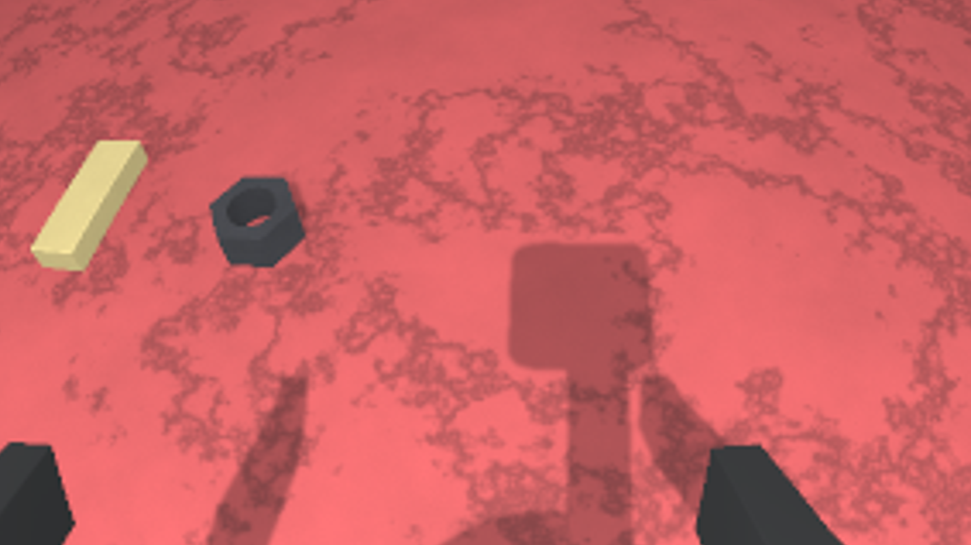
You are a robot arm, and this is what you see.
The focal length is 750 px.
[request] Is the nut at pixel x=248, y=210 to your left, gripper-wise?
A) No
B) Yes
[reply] B
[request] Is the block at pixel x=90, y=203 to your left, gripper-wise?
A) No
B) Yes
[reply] B
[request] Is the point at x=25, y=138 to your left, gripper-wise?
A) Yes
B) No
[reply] A
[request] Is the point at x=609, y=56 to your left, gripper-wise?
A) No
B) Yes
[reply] A
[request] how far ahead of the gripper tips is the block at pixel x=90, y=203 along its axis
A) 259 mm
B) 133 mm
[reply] A
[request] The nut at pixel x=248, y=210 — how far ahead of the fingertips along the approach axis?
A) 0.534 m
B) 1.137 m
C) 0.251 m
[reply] C
